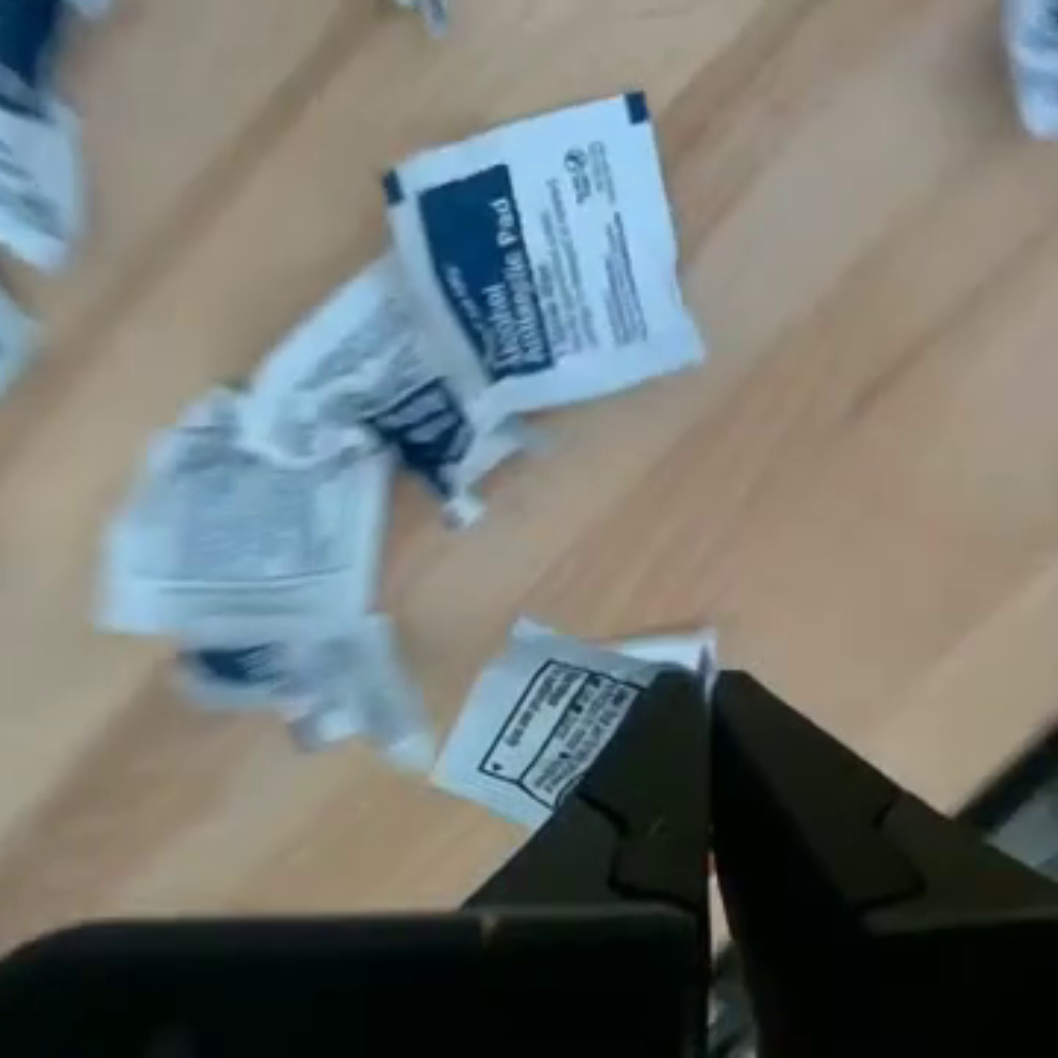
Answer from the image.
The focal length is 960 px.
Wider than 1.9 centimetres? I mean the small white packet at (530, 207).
Yes.
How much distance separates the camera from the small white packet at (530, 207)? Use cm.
15.8
